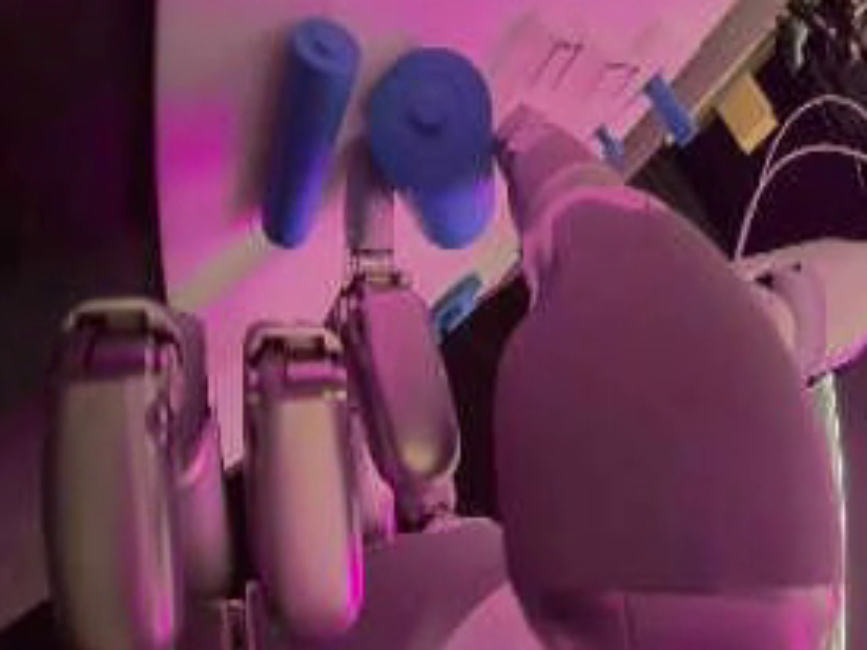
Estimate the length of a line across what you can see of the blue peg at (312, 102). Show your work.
Physical size ≈ 5.0 cm
Endpoints: (287, 249), (327, 19)
Size in pixels = √((327 − 287)² + (249 − 19)²) = 233 px
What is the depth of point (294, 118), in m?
0.08
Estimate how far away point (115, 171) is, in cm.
7.2
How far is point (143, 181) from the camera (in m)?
0.08
